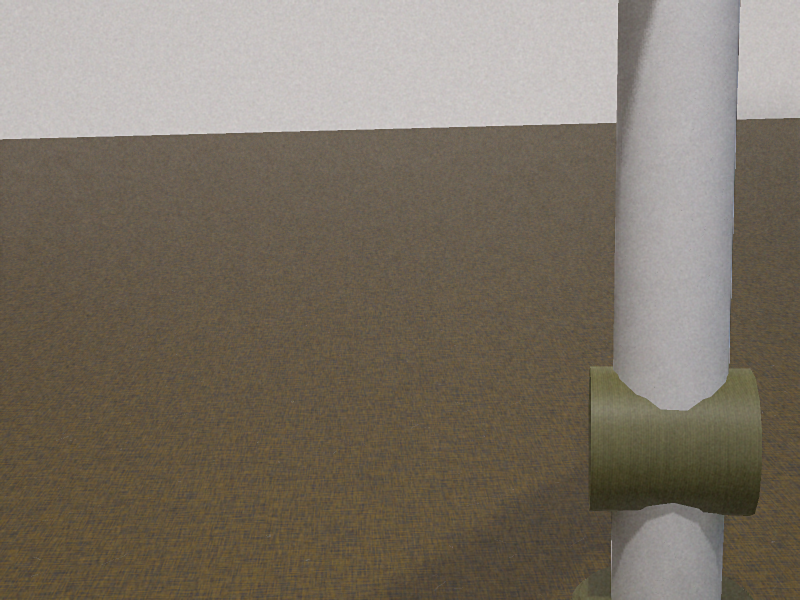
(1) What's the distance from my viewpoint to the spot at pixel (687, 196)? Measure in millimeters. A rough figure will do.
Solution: 525 millimeters
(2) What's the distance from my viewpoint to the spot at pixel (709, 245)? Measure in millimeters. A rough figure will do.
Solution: 530 millimeters
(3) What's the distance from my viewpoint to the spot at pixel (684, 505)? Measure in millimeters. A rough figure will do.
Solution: 550 millimeters
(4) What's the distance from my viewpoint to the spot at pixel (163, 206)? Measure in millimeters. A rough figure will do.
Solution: 2414 millimeters
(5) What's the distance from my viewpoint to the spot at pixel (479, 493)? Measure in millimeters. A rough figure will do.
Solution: 825 millimeters
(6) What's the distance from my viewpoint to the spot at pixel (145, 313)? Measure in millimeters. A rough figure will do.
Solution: 1423 millimeters
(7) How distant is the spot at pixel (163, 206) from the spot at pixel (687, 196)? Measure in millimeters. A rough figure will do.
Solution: 1997 millimeters
